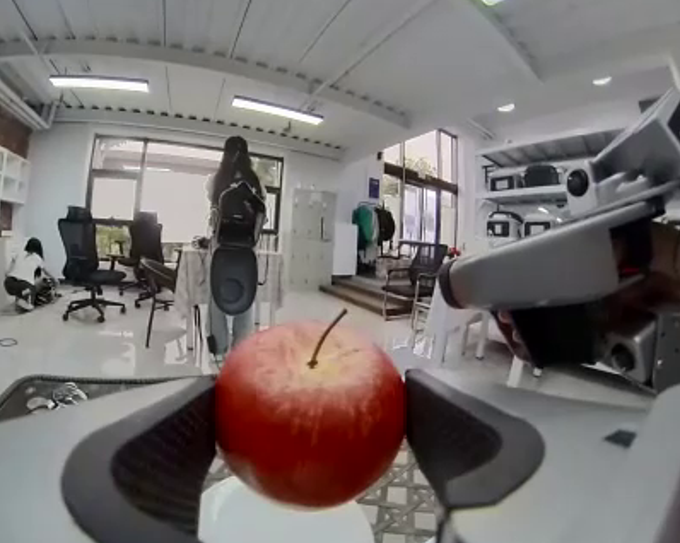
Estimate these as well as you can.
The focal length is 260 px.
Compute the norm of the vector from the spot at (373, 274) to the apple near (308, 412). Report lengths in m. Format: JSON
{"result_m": 5.01}
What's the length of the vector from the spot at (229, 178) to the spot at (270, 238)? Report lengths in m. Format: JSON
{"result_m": 2.98}
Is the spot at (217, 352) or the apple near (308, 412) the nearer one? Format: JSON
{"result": "apple near (308, 412)"}
